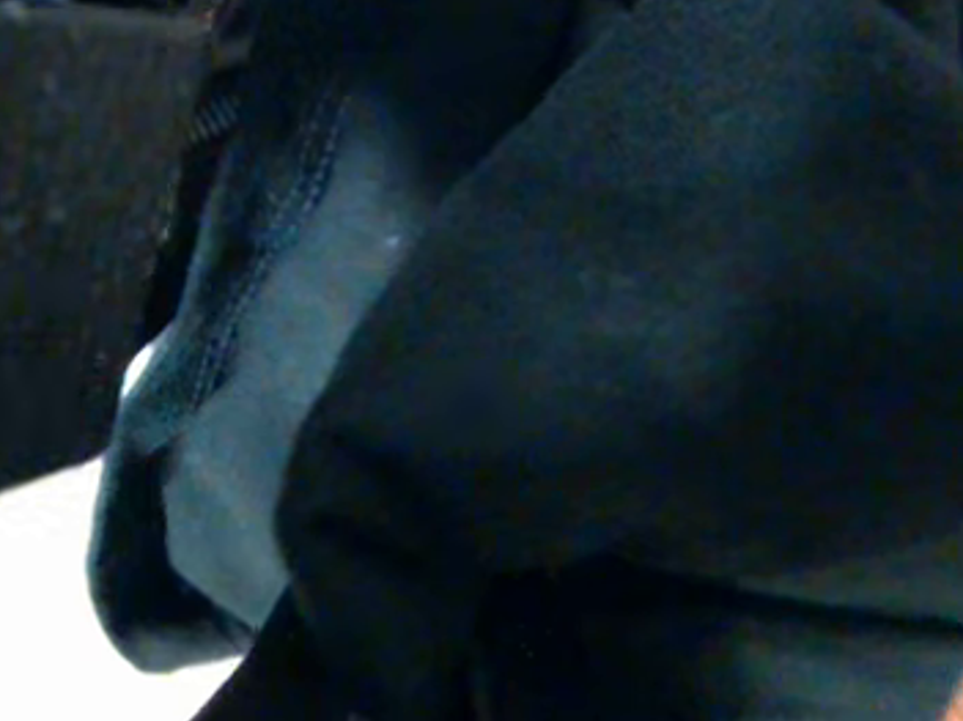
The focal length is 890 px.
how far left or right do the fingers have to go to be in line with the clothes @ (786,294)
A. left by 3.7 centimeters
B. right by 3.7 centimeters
B. right by 3.7 centimeters
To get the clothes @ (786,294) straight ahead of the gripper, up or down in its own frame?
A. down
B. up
B. up
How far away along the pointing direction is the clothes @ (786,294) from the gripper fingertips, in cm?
0.9 centimeters
